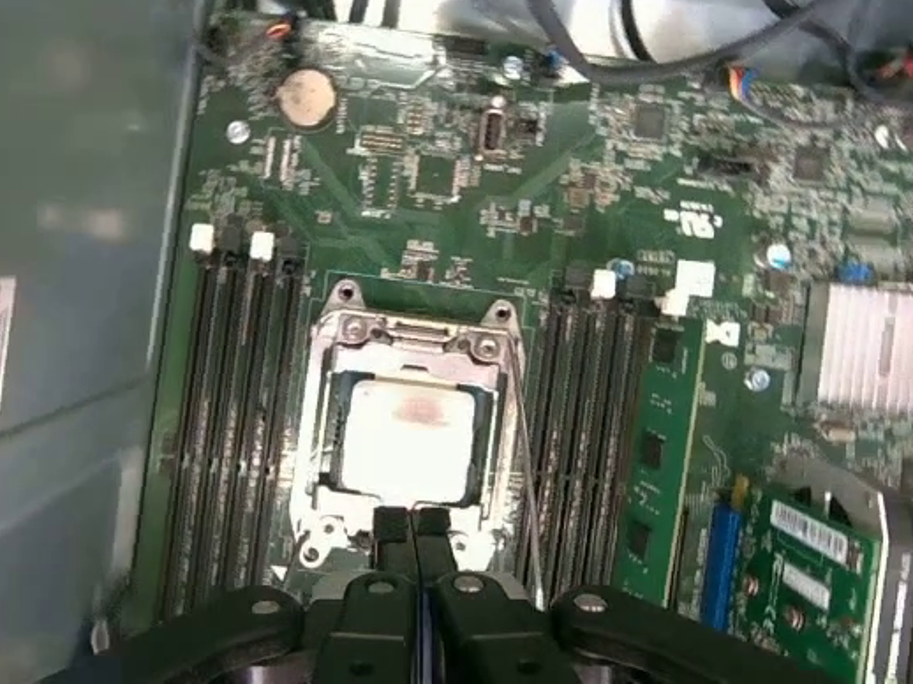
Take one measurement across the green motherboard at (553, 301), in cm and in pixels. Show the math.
True span ≈ 18.2 cm
Endpoints: (533, 590), (569, 77)
Apparent span = √((569 - 533)² + (590 - 77)²) = 514 px
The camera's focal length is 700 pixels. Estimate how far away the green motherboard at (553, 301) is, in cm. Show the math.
Distance = focal length × true span / apparent span = 700 × 18.2 / 514 = 24.8 cm
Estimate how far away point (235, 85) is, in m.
0.252
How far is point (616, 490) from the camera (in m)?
0.243
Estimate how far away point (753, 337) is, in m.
0.247
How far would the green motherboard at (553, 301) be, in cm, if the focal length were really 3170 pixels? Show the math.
Distance = focal length × true span / apparent span = 3170 × 18.2 / 514 = 112.2 cm
